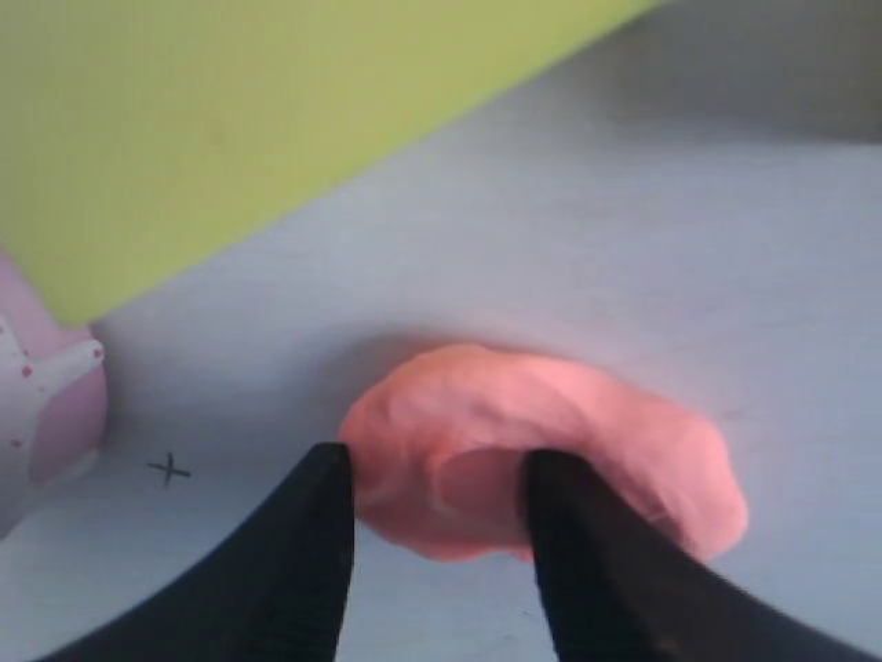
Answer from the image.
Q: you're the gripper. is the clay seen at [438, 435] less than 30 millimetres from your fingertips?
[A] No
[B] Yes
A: B
